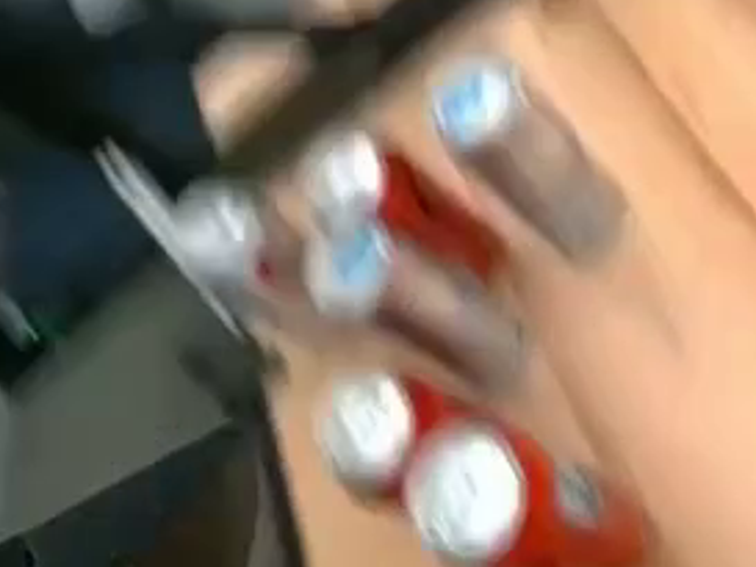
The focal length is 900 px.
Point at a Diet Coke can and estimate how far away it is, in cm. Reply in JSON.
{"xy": [383, 410], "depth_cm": 40.6}
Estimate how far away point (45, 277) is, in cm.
83.5
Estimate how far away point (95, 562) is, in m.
0.070
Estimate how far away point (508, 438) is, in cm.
36.8
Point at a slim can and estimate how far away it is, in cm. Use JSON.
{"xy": [375, 280], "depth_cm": 42.7}
